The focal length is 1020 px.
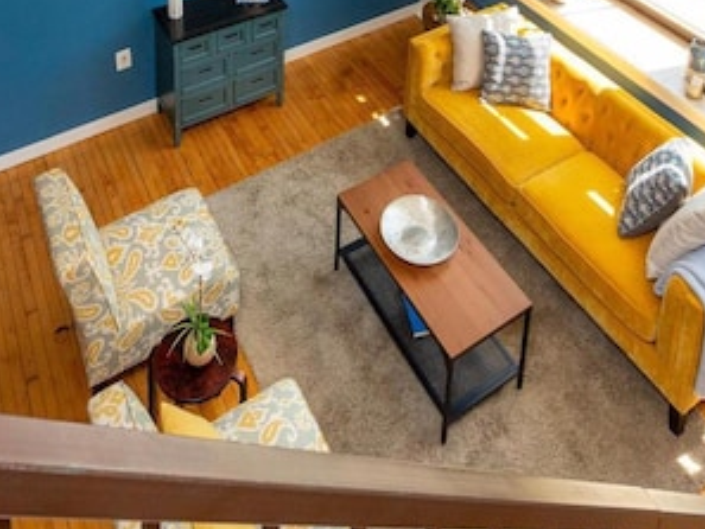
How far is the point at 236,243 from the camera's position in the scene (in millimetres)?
5663

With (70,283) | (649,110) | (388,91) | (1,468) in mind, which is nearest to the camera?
(1,468)

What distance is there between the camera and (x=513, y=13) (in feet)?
19.8

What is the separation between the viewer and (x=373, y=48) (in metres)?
7.29

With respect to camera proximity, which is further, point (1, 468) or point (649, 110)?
point (649, 110)

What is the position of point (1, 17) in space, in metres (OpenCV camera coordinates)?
(-1.93, -1.36, 5.60)

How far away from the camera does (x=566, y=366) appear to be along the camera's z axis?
5032 millimetres

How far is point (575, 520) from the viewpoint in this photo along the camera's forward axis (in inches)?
47.9

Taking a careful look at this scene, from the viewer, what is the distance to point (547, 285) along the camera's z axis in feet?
18.0

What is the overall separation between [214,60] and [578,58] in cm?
221

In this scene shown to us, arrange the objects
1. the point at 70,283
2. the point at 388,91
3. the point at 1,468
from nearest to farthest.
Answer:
1. the point at 1,468
2. the point at 70,283
3. the point at 388,91

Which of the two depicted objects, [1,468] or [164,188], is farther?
[164,188]

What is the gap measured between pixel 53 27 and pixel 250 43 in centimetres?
118

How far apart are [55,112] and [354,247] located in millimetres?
2103

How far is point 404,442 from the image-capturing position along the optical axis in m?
4.66

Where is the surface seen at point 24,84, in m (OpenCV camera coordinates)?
(-1.90, -1.05, 5.93)

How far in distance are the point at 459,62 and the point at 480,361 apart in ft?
6.31

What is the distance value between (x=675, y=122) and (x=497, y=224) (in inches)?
45.2

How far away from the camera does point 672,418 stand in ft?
15.4

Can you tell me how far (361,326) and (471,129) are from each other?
4.43ft

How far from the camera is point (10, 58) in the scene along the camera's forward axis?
19.0ft

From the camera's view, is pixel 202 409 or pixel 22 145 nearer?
pixel 202 409

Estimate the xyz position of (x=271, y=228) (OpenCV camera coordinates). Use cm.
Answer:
(-45, -21, 576)
